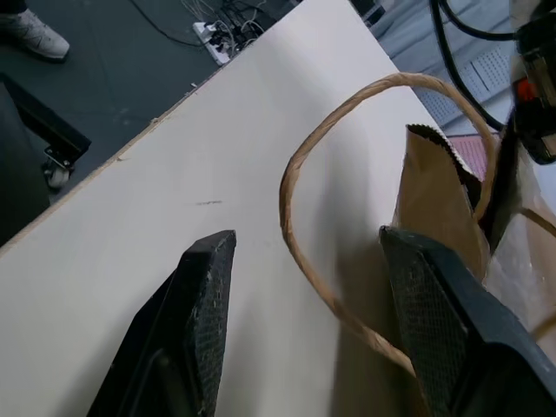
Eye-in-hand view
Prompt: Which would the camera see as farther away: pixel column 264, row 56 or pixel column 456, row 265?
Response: pixel column 264, row 56

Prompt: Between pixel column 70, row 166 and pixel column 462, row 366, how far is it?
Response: 85.5 cm

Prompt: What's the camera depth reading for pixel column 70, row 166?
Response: 75.3 cm

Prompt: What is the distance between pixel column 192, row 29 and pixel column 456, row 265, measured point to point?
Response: 144.9 cm

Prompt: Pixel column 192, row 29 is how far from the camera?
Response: 129.0 cm

